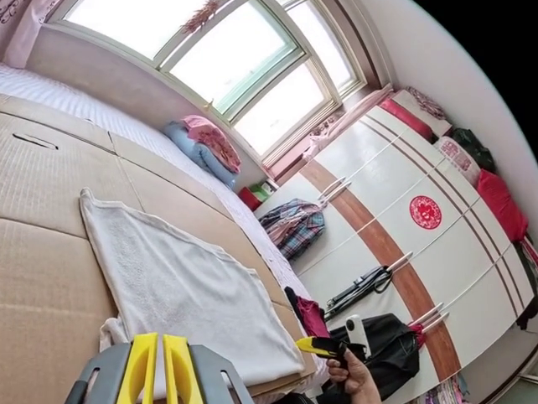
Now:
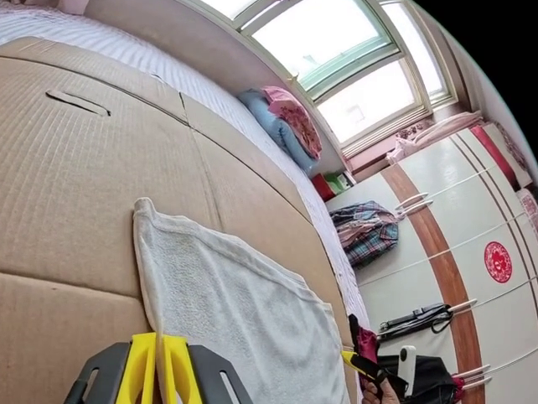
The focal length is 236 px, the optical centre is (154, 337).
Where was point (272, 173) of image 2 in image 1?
[191, 185]
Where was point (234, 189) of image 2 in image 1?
[154, 192]
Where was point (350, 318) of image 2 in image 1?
[286, 290]
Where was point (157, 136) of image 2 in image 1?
[92, 161]
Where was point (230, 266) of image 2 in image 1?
[151, 230]
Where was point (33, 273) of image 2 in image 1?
[22, 220]
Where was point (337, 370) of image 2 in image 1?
[271, 314]
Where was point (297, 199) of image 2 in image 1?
[218, 204]
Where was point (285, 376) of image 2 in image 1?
[214, 302]
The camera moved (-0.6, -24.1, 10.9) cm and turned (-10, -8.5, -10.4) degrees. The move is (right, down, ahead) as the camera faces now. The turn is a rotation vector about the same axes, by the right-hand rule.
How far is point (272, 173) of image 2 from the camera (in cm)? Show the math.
In image 1: (191, 185)
Lens distortion: too large to triangulate
Depth ~ 92.2 cm
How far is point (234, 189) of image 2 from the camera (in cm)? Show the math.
In image 1: (154, 192)
Lens distortion: too large to triangulate
Depth ~ 58.2 cm
